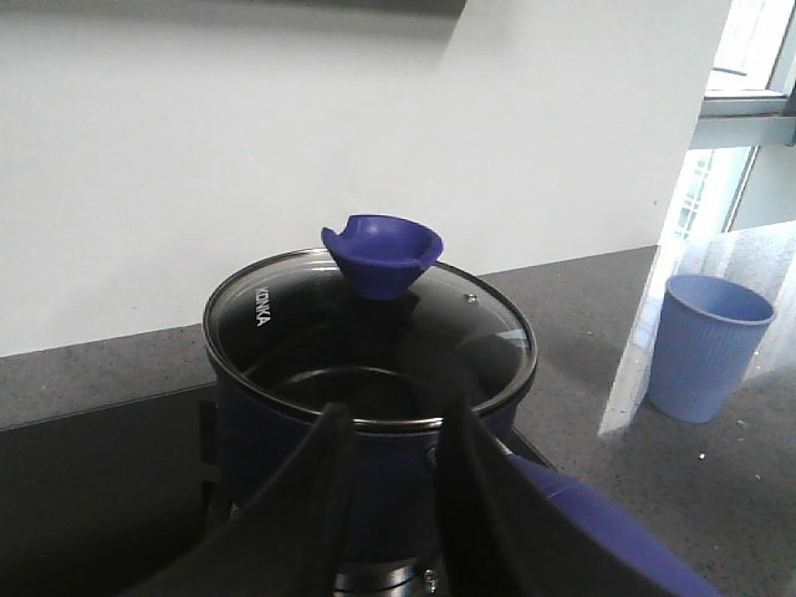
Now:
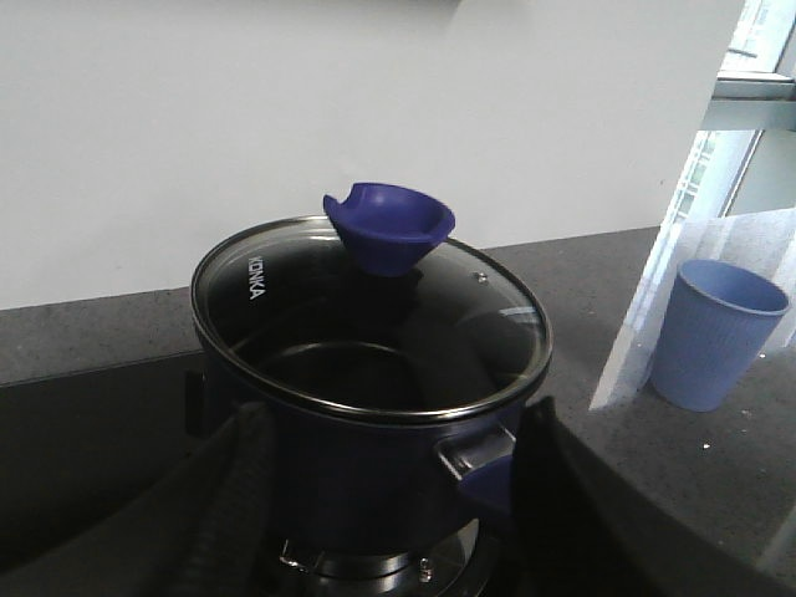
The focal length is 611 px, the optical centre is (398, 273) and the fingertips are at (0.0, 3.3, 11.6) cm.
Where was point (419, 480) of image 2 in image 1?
[416, 486]
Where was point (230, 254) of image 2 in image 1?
[239, 287]
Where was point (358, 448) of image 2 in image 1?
[359, 457]
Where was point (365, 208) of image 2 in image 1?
[361, 238]
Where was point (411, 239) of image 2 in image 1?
[401, 264]
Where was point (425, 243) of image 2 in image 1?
[415, 267]
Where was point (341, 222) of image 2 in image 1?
[338, 251]
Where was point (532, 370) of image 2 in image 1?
[518, 380]
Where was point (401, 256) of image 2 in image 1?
[393, 281]
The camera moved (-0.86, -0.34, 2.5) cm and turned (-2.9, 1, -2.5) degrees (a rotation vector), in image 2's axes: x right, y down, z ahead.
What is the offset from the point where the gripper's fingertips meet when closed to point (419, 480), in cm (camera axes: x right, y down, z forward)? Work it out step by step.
Match in image 1: (416, 486)
Lens distortion: small
Without the rotation = (416, 486) rotated by (2.9, -1, 2.5) degrees = (397, 452)
Disparity in y = 452 − 480 = -28 px
Pixels from centre = 452 − 273 = 179 px
Depth = (focal length × move down − pixels from centre × move ahead) / disparity = (611 × (-0.34) − 179 × 2.5) / (-28) = (-207.74 − 447.5) / (-28) = -655.24 / (-28) = 23.4 cm
Right of the camera = (x − centre x) × depth / focal length = (419 − 398) × 23.4 / 611 = 0.8 cm
Down from the camera = (y − centre y) × depth / focal length = (480 − 273) × 23.4 / 611 = 7.9 cm
From the fingertips = (right, down, depth) − fingertips = (0.8, 7.9, 23.4) − (0.0, 3.3, 11.6) = (0.8, 4.6, 11.8) cm
Between the fingers? no
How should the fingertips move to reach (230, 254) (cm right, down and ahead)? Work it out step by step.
Match in image 1: (239, 287)
Lens distortion: small
Without the rotation = (239, 287) rotated by (2.9, -1, 2.5) degrees = (228, 249)
Disparity in y = 249 − 254 = -5 px, too small to triangulate
Depth by eye ≈ 30.4 cm
Right of the camera = (x − centre x) × depth / focal length = (230 − 398) × 30.4 / 611 = -8.4 cm
Down from the camera = (y − centre y) × depth / focal length = (254 − 273) × 30.4 / 611 = -0.9 cm
From the fingertips = (right, down, depth) − fingertips = (-8.4, -0.9, 30.4) − (0.0, 3.3, 11.6) = (-8.4, -4.2, 18.8) cm
Between the fingers? no
